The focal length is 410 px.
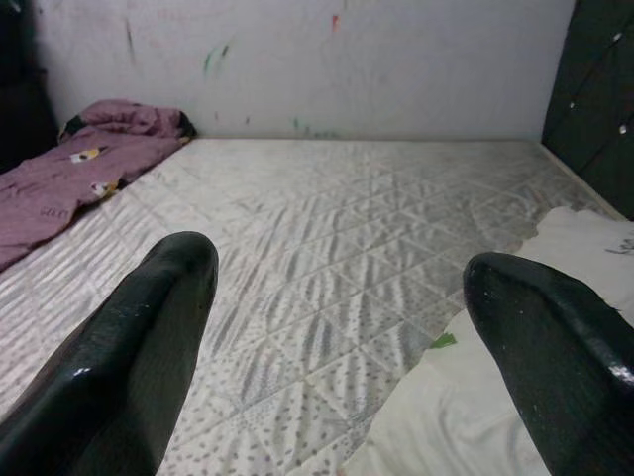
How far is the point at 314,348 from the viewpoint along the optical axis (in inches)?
23.85

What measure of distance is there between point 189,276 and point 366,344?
1.836 feet

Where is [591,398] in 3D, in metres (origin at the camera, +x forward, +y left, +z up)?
(0.061, -0.042, -0.025)

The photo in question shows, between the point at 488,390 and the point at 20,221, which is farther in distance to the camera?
the point at 20,221

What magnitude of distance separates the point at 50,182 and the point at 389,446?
119.2 centimetres

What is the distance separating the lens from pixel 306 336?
629mm

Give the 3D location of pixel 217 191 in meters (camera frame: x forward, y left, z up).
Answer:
(1.110, 0.283, 0.126)

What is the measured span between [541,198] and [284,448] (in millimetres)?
879

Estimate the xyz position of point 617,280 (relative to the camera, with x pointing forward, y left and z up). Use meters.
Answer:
(0.458, -0.343, -0.049)

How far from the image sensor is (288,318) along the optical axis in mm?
663

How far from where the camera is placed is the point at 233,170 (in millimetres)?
1247

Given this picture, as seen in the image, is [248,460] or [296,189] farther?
[296,189]

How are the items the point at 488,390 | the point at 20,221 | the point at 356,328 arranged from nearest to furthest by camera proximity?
the point at 488,390 < the point at 356,328 < the point at 20,221

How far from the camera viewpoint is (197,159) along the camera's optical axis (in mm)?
1349

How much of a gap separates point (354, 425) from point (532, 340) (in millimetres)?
471

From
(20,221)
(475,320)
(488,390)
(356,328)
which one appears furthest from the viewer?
(20,221)

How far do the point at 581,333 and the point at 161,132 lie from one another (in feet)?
5.098

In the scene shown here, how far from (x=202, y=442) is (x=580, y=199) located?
101.0cm

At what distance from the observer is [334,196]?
1.058 meters

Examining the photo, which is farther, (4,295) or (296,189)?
(296,189)

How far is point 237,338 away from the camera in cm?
62.9

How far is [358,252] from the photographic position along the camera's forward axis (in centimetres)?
82.6

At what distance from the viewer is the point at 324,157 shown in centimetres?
132.4
